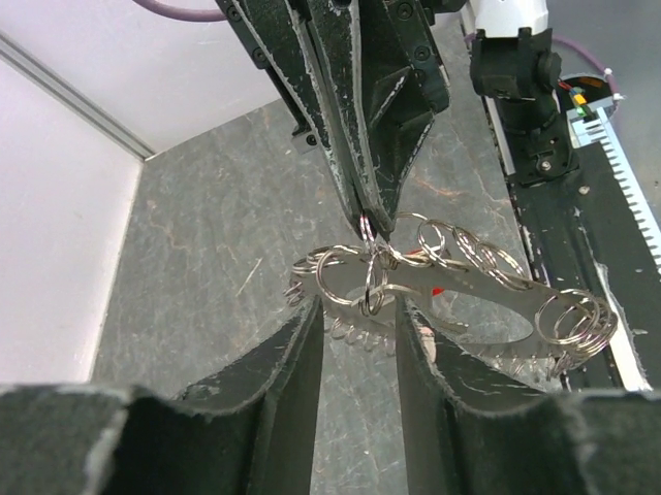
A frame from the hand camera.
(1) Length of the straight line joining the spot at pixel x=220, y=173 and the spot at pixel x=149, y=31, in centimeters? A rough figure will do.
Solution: It's about 27 cm.
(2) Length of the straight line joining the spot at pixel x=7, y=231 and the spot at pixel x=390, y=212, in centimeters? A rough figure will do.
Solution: It's about 80 cm.
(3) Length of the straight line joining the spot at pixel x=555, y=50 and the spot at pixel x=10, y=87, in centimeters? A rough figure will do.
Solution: It's about 89 cm.
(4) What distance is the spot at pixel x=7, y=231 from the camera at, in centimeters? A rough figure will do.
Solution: Roughly 74 cm from the viewpoint.
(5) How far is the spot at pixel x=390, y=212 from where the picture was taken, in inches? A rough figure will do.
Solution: Depth: 6 in.
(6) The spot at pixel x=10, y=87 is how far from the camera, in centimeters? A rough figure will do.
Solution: Depth: 81 cm.
